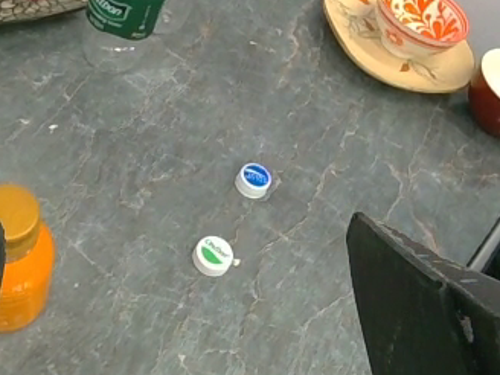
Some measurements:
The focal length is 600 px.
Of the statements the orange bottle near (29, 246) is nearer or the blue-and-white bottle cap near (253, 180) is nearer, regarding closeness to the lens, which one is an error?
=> the blue-and-white bottle cap is nearer
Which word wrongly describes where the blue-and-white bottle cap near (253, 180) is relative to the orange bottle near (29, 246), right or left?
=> left
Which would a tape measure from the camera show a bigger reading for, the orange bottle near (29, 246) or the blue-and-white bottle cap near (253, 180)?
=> the blue-and-white bottle cap
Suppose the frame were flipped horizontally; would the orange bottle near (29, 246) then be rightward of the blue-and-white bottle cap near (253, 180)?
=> yes
